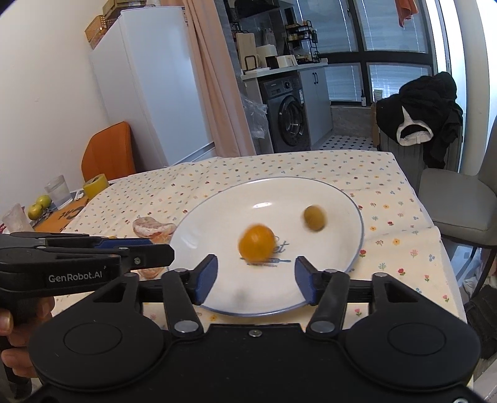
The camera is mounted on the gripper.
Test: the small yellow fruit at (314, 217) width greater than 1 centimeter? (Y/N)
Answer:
Y
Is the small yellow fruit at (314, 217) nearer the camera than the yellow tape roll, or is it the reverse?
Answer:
the small yellow fruit
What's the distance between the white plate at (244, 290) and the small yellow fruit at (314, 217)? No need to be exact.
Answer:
11 centimeters
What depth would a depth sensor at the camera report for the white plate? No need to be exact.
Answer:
21 centimeters
